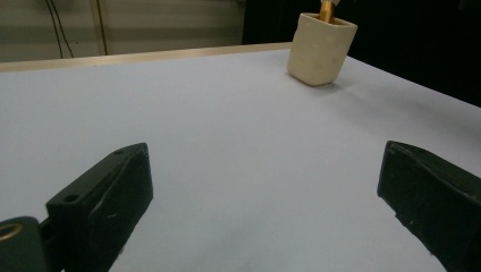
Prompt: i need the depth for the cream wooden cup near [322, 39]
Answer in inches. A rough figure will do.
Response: 16 inches

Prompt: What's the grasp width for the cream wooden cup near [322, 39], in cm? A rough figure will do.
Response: 9 centimetres

